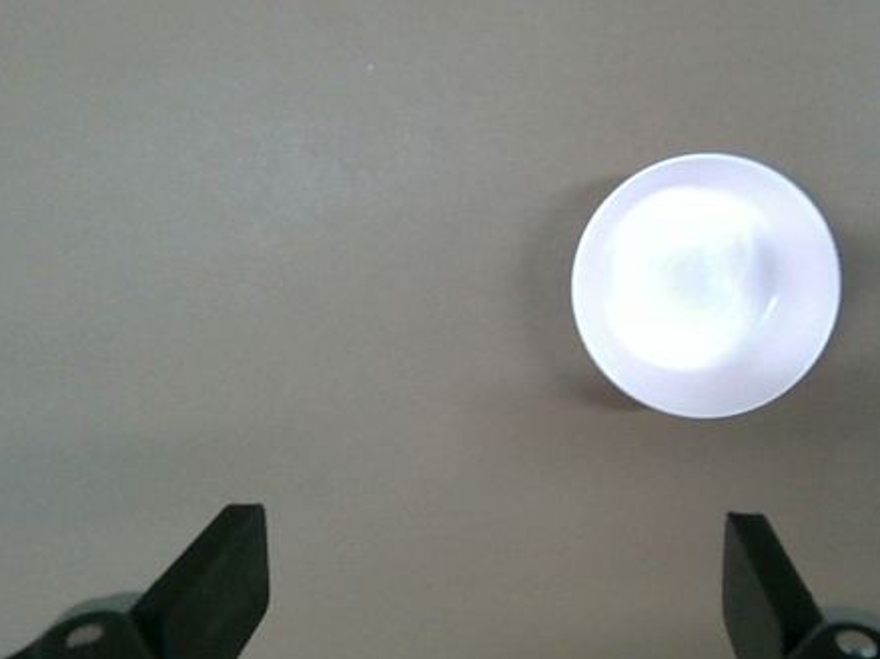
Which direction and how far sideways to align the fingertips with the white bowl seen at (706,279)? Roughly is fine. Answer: Right: 0.09 metres
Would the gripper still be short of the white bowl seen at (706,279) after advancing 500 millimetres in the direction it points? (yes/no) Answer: No
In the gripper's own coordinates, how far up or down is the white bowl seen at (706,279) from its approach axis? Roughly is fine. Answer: Up: 0.03 metres
